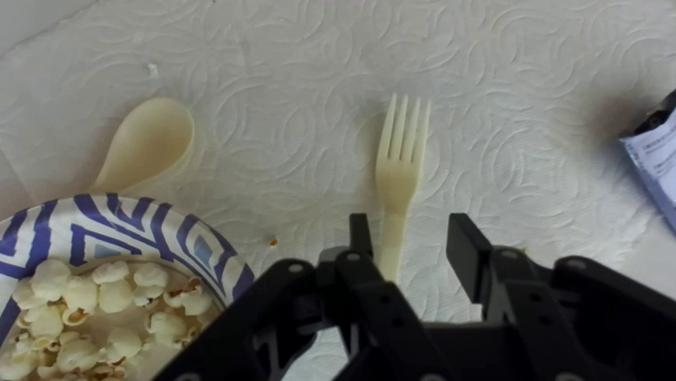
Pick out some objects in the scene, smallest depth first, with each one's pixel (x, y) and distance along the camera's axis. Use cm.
- popcorn piece: [23, 295]; 16.3 cm
- popcorn piece: [49, 281]; 16.4 cm
- blue patterned paper plate: [83, 232]; 16.6 cm
- popcorn piece: [81, 355]; 16.8 cm
- popcorn piece: [47, 322]; 16.8 cm
- popcorn piece: [123, 344]; 17.1 cm
- popcorn piece: [71, 317]; 17.2 cm
- popcorn piece: [80, 292]; 17.2 cm
- popcorn piece: [148, 297]; 17.3 cm
- popcorn piece: [150, 274]; 17.3 cm
- popcorn piece: [194, 304]; 17.3 cm
- popcorn piece: [172, 299]; 17.4 cm
- popcorn piece: [168, 328]; 17.4 cm
- popcorn piece: [115, 296]; 17.5 cm
- popcorn piece: [114, 272]; 17.5 cm
- beige plastic spoon: [156, 137]; 19.5 cm
- beige plastic fork: [402, 147]; 20.3 cm

